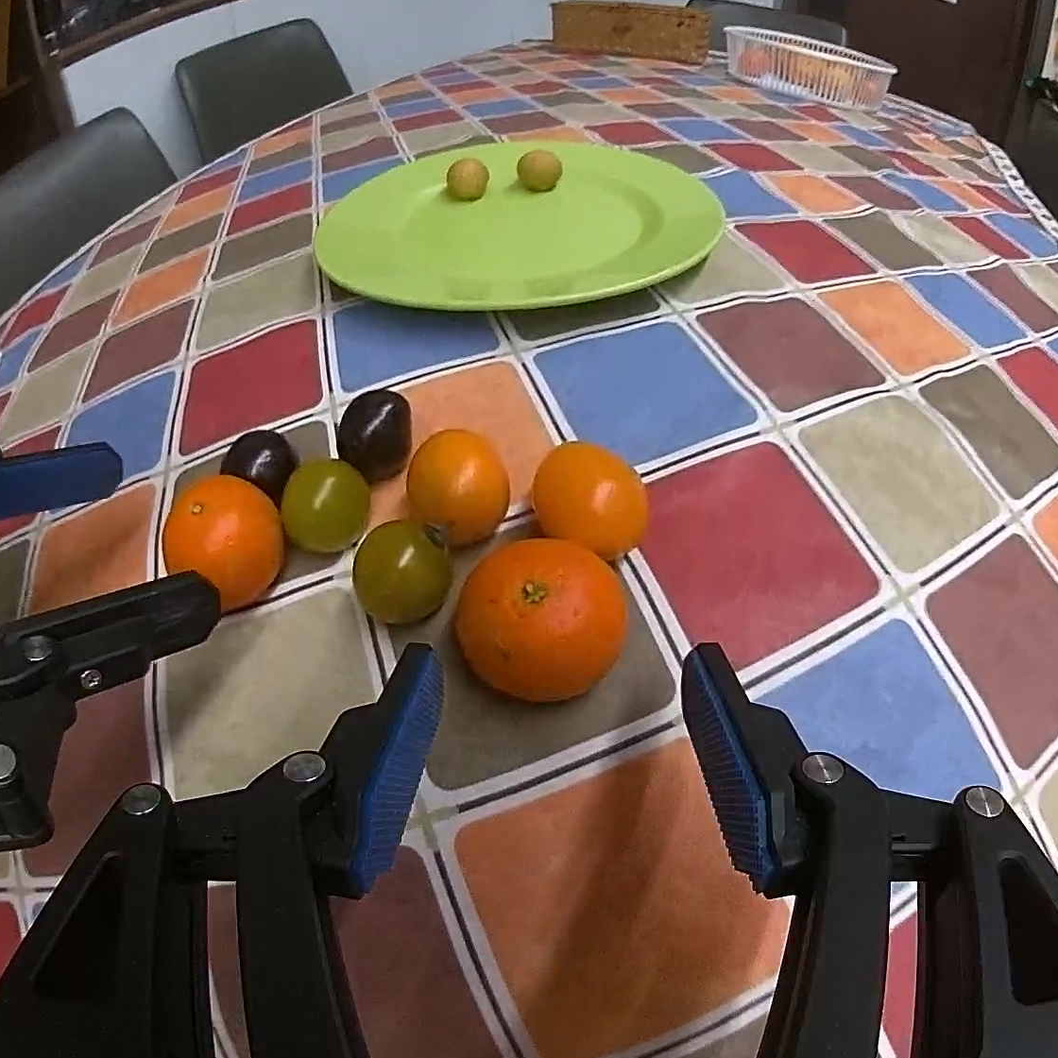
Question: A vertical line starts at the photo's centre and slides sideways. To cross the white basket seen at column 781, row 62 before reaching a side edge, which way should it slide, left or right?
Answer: Right.

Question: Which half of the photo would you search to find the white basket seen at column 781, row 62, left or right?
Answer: Right.

